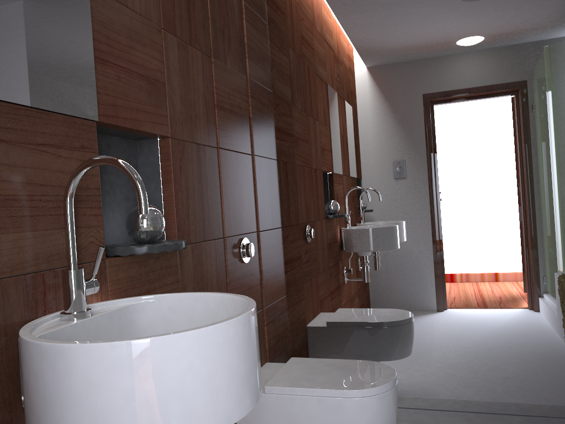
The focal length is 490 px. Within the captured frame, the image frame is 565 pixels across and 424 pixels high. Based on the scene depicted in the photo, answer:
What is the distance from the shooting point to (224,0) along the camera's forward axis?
1853 millimetres

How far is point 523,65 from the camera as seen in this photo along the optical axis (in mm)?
1963

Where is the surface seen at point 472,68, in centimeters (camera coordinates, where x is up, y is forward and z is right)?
(59, 202, 79)

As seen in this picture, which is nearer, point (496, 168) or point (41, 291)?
point (41, 291)

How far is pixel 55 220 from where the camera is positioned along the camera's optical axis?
990 mm

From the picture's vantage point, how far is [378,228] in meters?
2.16

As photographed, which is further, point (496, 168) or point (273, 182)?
point (273, 182)

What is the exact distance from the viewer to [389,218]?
7.04 ft

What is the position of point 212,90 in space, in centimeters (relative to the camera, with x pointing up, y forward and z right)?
(43, 171, -24)

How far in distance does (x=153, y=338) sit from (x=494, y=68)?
183 cm

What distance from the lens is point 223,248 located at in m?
1.72

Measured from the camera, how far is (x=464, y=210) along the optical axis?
2.05 m

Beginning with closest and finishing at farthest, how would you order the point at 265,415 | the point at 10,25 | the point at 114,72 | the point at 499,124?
1. the point at 10,25
2. the point at 114,72
3. the point at 265,415
4. the point at 499,124

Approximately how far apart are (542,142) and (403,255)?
712mm

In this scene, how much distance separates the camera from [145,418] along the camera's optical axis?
71 cm

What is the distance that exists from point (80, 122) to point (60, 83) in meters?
0.09

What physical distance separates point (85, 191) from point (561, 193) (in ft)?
5.78

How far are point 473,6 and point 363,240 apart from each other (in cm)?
107

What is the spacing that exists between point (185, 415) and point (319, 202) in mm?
1585

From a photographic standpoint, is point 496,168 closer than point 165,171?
No

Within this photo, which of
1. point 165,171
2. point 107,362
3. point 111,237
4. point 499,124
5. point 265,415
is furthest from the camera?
point 499,124

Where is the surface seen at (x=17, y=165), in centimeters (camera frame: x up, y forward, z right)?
(9, 91, -49)

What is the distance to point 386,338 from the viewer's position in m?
2.17
